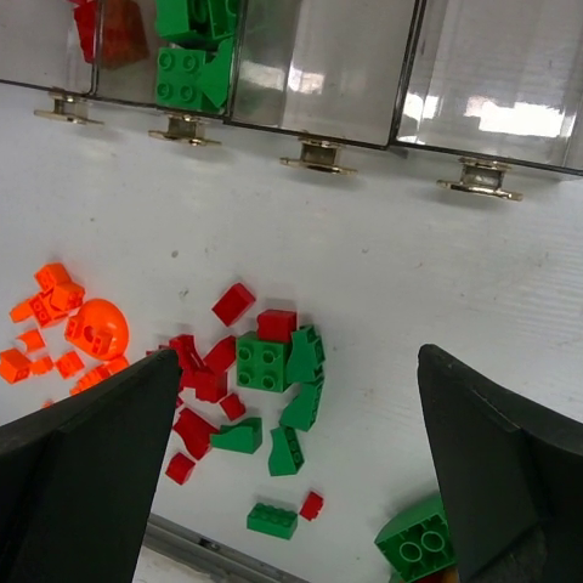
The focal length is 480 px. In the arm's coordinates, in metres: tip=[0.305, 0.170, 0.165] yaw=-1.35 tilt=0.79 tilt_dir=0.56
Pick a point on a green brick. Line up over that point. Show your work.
Green brick: pixel (272, 521)
Where the gripper would land: (384, 296)
Offset right in the image ≈ -0.073 m
Offset up in the image ≈ -0.154 m
Image right, in the arm's axes = (cos(yaw), sin(yaw)) = (cos(-1.35), sin(-1.35)) = (0.219, -0.976)
Image up, in the arm's axes = (-sin(yaw), cos(yaw)) = (0.976, 0.219)
Move = offset right × image right + offset up × image up = -0.073 × (0.219, -0.976) + (-0.154) × (0.976, 0.219) = (-0.166, 0.038) m
Target = tip + move = (0.305, 0.170) + (-0.166, 0.038) = (0.139, 0.208) m
Length of the move = √((-0.166)² + 0.038²) = 0.170 m
Lined up before moving (within 0.02 m)? 0.170 ≥ 0.02, so no
